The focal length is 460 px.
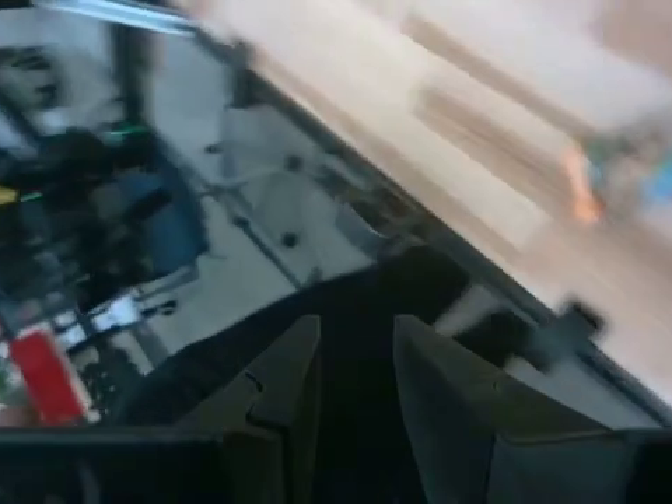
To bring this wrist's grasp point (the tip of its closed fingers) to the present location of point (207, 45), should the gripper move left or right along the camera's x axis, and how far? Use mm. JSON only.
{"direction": "left", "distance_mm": 136}

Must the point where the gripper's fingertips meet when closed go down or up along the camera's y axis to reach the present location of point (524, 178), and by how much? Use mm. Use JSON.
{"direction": "up", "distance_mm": 63}

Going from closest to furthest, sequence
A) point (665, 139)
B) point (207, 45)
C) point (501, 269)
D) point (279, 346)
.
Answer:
point (279, 346), point (665, 139), point (501, 269), point (207, 45)

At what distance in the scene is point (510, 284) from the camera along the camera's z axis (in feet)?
1.018

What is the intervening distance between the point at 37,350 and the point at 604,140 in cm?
285.1

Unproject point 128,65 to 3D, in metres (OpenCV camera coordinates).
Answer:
(-0.286, -0.257, 0.608)

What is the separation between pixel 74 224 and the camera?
0.525 meters

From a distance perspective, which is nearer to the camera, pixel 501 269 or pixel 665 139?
pixel 665 139

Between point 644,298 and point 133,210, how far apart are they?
0.562 metres

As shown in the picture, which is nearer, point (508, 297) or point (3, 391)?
point (508, 297)

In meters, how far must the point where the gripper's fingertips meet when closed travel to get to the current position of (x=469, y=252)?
0.232

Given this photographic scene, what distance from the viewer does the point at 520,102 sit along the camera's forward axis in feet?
0.848

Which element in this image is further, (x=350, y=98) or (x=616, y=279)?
(x=350, y=98)

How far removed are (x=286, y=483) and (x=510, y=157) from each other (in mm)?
257

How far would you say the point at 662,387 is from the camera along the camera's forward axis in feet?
0.866

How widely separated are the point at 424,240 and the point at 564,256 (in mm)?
89

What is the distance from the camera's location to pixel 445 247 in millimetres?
335

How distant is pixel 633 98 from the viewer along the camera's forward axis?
220mm

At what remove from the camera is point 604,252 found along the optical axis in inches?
10.13

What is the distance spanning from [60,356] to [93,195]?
7.538ft

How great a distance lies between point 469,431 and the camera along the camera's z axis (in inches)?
2.57

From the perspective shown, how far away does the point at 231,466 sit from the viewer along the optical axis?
0.117 ft

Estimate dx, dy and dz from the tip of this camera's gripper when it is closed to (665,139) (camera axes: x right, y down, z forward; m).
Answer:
(0.139, -0.069, 0.095)

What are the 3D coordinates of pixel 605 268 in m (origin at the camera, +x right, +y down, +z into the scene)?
(0.151, 0.009, 0.260)

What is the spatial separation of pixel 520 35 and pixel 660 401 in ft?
0.726

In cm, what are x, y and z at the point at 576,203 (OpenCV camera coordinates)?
(13.3, -2.7, 25.8)

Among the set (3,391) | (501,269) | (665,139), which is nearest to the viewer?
(665,139)
